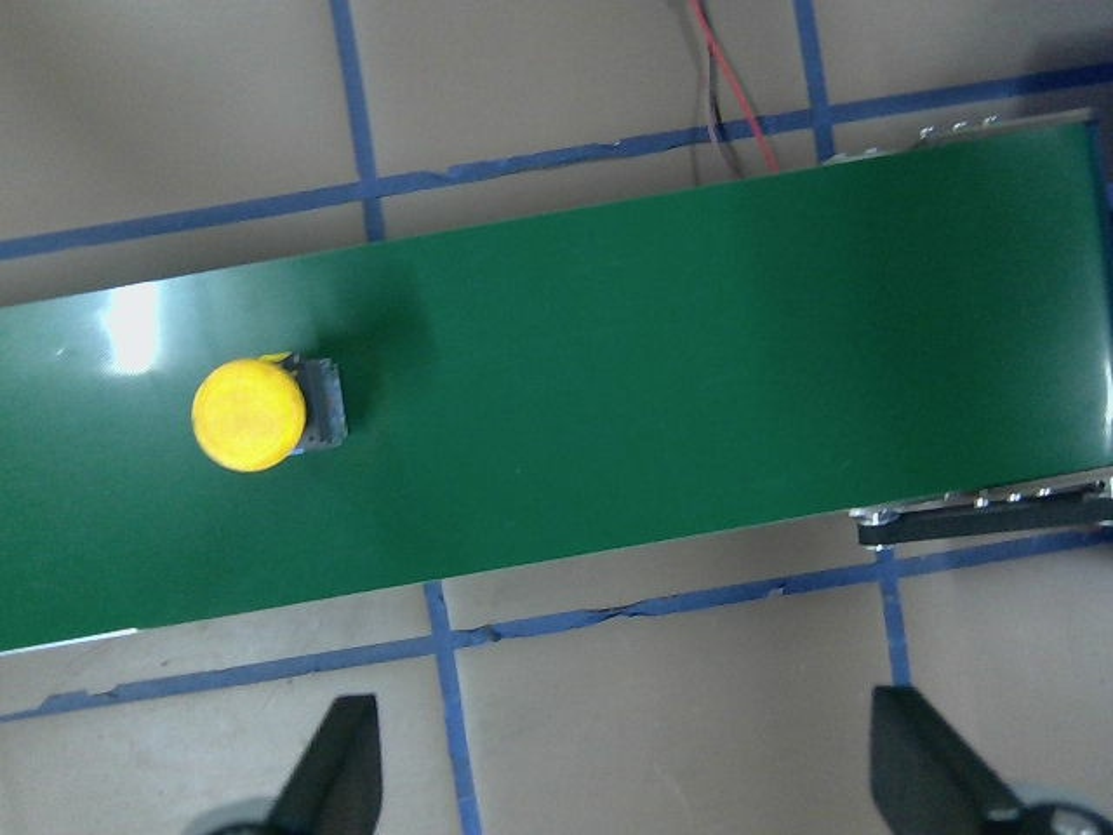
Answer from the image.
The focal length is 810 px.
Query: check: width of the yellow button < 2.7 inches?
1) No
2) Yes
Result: 2)
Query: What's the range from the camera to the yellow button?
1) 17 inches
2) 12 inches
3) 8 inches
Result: 2)
